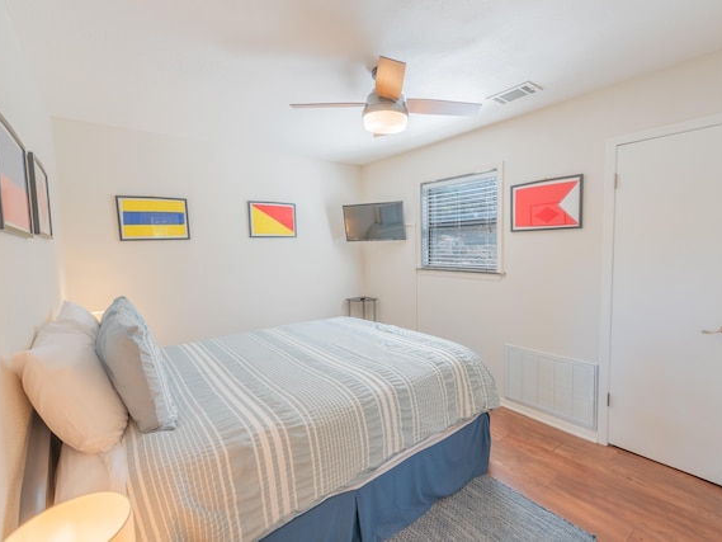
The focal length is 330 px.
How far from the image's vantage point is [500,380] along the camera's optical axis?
9.90ft

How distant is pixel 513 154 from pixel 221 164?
109 inches

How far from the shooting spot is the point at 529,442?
96.2 inches

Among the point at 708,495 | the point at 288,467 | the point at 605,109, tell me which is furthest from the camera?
the point at 605,109

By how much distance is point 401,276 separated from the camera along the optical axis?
4.00 meters

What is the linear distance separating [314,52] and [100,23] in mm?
991

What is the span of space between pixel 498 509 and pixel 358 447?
970 millimetres

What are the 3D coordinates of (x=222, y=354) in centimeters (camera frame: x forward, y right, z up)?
(228, -93, -56)

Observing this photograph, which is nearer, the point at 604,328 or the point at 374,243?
the point at 604,328

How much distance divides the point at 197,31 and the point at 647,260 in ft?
9.60

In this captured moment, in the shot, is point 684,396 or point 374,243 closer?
point 684,396

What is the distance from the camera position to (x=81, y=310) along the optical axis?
2.01 metres

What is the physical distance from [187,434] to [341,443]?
2.04 feet

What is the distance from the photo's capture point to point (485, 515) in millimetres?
1777

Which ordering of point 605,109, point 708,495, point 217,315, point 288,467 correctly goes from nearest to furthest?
point 288,467, point 708,495, point 605,109, point 217,315

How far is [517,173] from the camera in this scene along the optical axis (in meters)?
2.79

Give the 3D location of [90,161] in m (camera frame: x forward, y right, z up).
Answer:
(2.80, -2.20, 0.89)

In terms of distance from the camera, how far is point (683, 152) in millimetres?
1953

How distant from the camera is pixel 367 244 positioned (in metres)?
4.48

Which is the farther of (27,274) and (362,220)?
(362,220)

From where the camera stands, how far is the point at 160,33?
5.52 feet

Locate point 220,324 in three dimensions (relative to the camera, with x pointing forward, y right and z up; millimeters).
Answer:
(3452, -1427, -544)

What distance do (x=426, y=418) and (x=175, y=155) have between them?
3.10 metres
